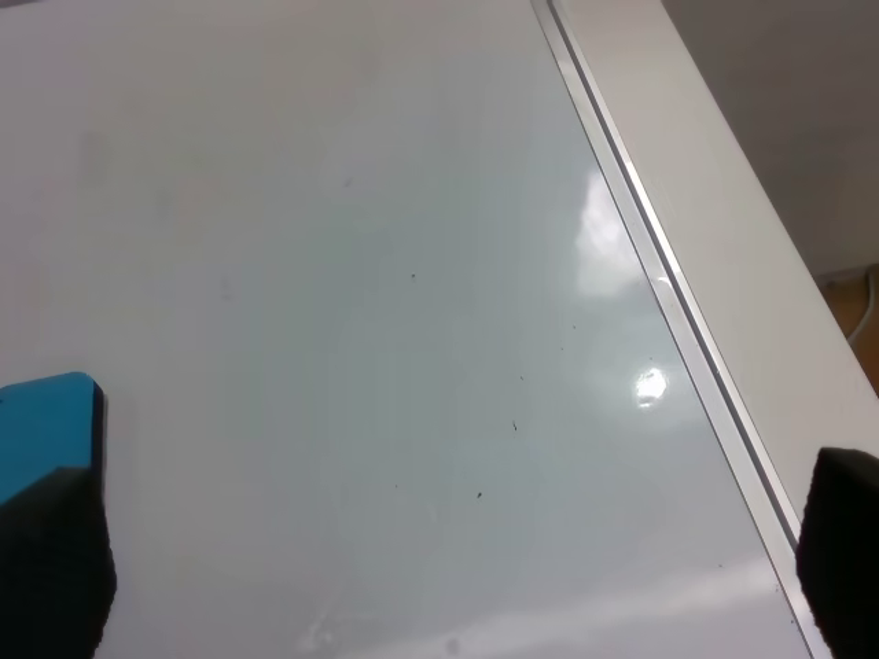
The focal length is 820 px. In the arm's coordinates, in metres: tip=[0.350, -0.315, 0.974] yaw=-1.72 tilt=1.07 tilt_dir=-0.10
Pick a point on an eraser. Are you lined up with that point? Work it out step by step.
Eraser: pixel (48, 427)
Where the gripper would land, going straight down: below the picture
Gap right in the picture ≈ -0.205 m
Gap up in the picture ≈ 0.160 m
Picture right, in the arm's axes = (cos(yaw), sin(yaw)) = (cos(-1.72), sin(-1.72)) = (-0.149, -0.989)
Picture up, in the arm's axes = (-sin(yaw), cos(yaw)) = (0.989, -0.149)
Move = gap right * picture right + gap up * picture up = -0.205 * (-0.149, -0.989) + 0.160 * (0.989, -0.149) = (0.189, 0.179) m
Goal = tip + move = (0.350, -0.315) + (0.189, 0.179) = (0.539, -0.136) m
Distance to move = sqrt(0.189^2 + 0.179^2) = 0.260 m
Lined up (within 0.02 m)? 0.260 >= 0.02, so no
